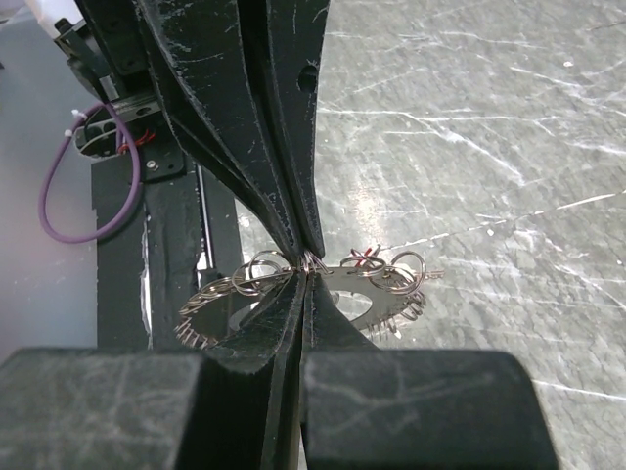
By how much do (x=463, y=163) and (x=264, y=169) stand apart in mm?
350

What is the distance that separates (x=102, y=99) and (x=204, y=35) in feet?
1.226

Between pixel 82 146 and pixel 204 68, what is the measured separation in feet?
1.513

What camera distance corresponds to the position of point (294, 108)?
12.6cm

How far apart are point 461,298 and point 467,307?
0.034 ft

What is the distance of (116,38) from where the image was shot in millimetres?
351

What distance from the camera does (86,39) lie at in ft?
1.146

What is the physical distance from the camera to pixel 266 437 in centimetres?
6.3

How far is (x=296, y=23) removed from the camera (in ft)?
0.347

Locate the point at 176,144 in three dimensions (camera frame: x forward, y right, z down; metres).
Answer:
(0.457, -0.171, -0.106)

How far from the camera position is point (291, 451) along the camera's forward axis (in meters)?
0.083

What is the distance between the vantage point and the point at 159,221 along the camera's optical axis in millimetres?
428

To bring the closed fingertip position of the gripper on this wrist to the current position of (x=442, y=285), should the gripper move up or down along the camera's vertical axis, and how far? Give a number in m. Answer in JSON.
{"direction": "down", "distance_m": 0.033}

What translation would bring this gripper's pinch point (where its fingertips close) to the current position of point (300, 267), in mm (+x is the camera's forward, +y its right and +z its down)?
(14, -3, -4)

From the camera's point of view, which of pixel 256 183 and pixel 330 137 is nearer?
pixel 256 183

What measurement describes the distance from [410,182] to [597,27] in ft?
1.104

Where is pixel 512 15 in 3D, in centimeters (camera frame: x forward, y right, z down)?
(51.2, 25.8, -29.3)

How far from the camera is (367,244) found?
1.311 feet

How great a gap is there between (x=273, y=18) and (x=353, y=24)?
19.31 inches

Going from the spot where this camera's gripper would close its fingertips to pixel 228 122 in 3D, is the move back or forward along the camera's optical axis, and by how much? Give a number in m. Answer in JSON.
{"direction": "back", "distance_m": 0.032}

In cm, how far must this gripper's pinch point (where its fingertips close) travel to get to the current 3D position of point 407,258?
25.8

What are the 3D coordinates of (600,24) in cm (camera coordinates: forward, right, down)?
(49.1, 36.1, -26.8)

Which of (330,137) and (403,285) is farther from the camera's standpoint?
(330,137)

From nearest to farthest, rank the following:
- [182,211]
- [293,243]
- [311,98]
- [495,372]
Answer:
[495,372] < [311,98] < [293,243] < [182,211]

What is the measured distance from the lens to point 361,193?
16.69 inches

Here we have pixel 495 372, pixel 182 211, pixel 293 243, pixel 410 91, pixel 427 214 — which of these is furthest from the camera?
pixel 410 91

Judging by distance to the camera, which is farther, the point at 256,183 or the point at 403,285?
the point at 403,285
